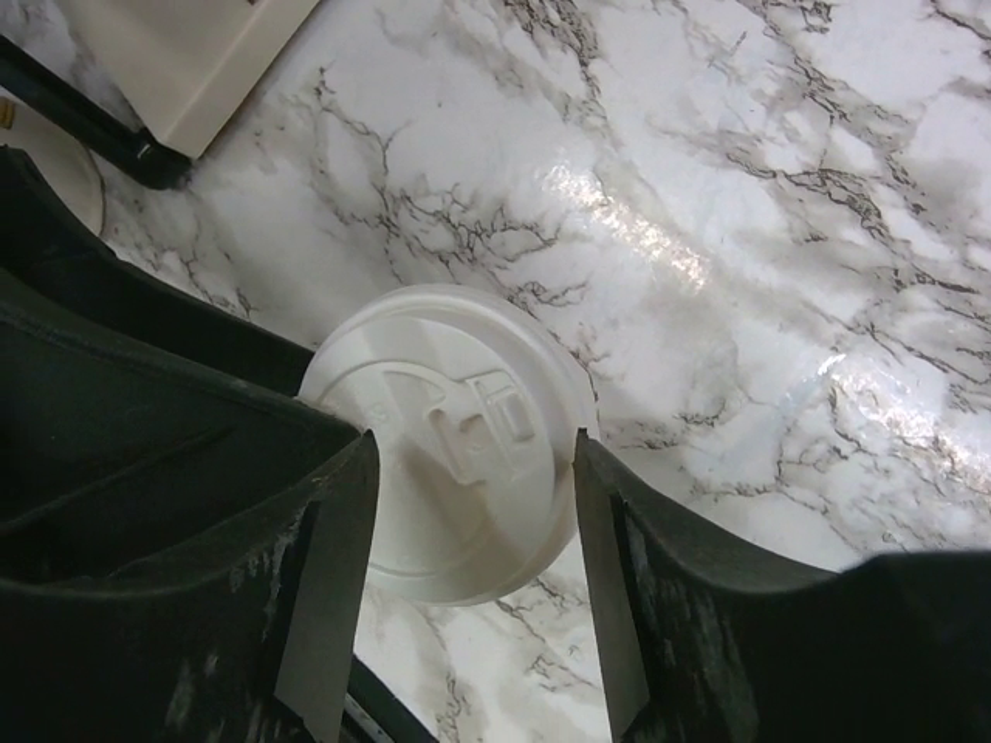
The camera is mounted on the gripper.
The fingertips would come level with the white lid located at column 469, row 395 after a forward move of 1.2 centimetres.
